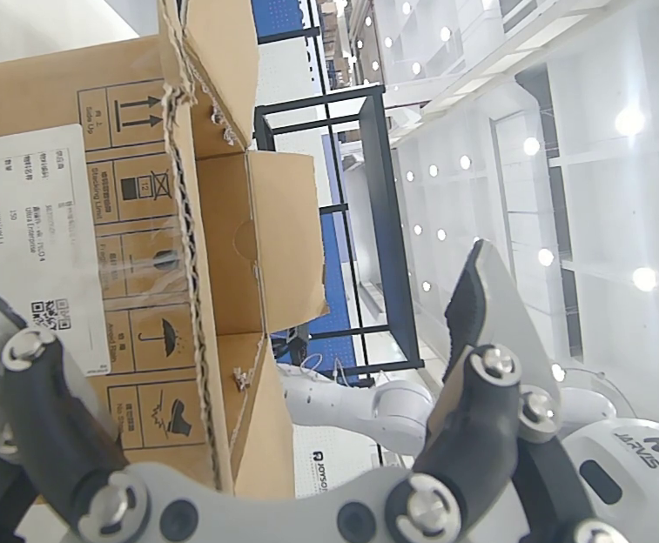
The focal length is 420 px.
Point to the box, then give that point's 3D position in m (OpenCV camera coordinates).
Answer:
(25, 250), at (-0.146, -0.009, 0.181)

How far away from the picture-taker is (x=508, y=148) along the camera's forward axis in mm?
5612

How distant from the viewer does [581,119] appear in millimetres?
4781

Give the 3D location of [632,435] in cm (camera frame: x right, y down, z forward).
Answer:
(35.4, 19.2, 53.9)

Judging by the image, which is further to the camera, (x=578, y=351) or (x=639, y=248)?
(x=578, y=351)

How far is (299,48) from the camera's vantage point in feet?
10.177

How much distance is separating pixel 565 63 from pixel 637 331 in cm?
303.1

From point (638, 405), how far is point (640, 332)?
768 millimetres

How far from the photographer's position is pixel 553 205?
17.403ft

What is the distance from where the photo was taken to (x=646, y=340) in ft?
15.437

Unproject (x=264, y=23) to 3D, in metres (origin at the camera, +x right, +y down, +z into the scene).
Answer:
(-0.491, -1.924, 3.018)

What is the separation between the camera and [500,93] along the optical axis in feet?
18.139

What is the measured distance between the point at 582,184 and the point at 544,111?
97.8 centimetres

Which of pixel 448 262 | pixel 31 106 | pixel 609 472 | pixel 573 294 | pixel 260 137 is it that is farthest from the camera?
pixel 448 262

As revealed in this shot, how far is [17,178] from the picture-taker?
18.0 cm

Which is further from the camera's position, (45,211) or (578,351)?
(578,351)

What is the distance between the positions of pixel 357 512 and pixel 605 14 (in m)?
5.792

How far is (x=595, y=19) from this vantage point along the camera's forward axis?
4.385m
